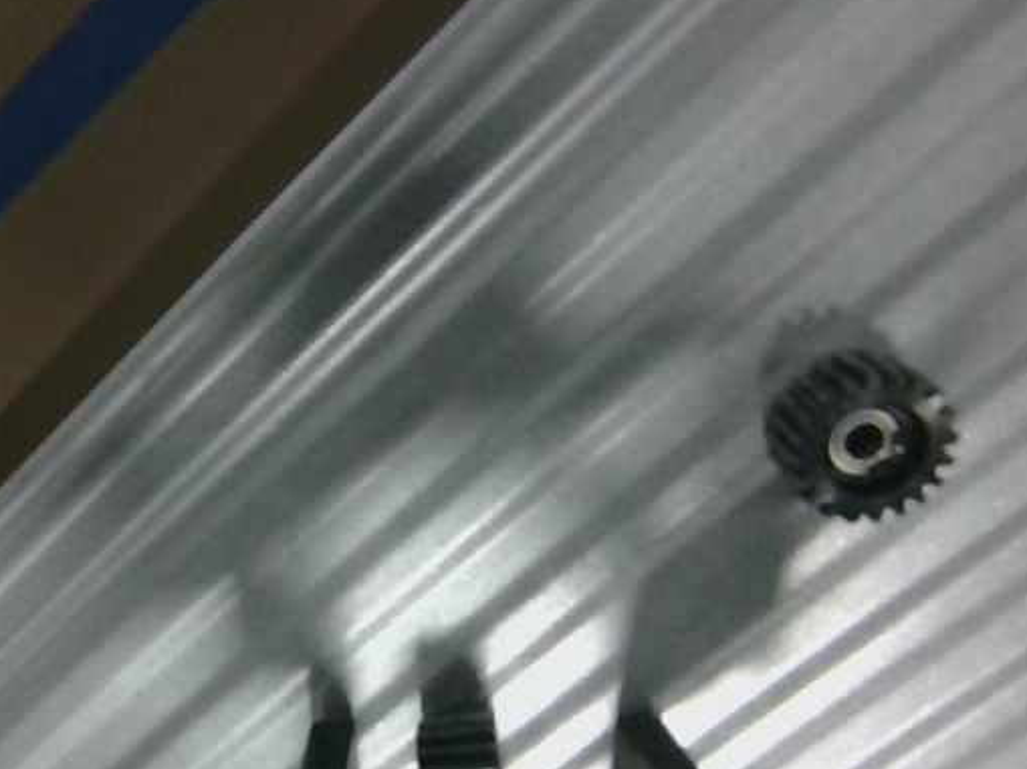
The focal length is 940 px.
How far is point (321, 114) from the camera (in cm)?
12.8
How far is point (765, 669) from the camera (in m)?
0.146
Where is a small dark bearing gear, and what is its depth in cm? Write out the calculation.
Position in the image: (858, 428)
Opposite edges: (801, 373), (922, 495)
Span in pixels = √((922 − 801)² + (495 − 373)²) = 172 px
Real span ≈ 2.2 cm
Distance from the camera = focal length × real span ÷ span in pixels = 940 × 2.2 ÷ 172 = 12.0 cm
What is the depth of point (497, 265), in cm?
13.1
